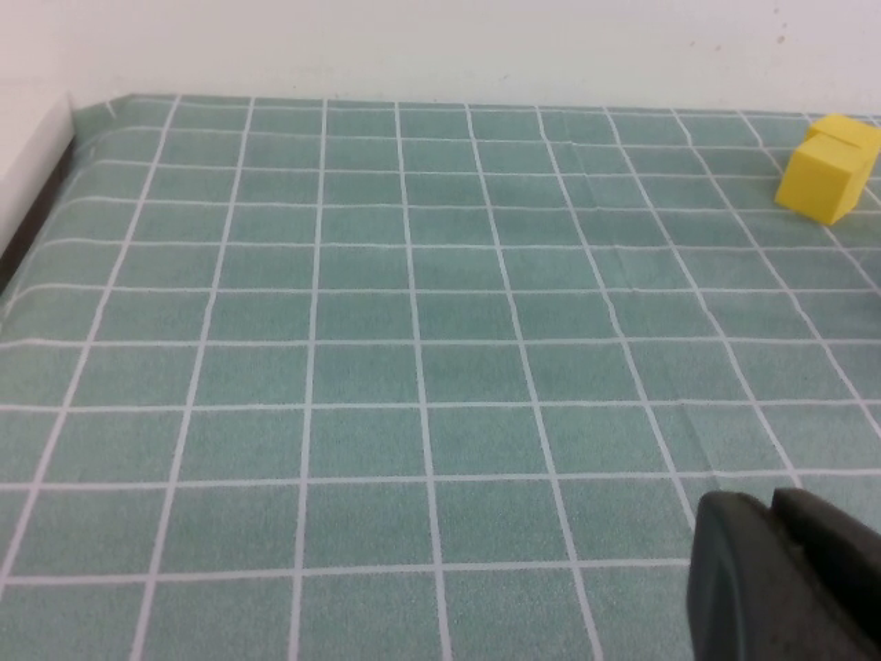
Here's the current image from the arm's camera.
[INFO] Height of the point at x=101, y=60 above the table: 1.8 cm
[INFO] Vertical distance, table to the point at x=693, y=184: 0.0 cm
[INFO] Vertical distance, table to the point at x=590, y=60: 3.2 cm
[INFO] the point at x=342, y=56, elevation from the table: 2.8 cm
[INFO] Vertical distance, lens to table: 24.9 cm
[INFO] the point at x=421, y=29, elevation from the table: 4.8 cm
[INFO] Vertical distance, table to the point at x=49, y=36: 3.2 cm
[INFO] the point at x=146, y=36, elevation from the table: 3.5 cm
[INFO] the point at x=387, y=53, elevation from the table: 3.1 cm
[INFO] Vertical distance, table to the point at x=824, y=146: 3.6 cm
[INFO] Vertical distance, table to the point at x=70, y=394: 0.0 cm
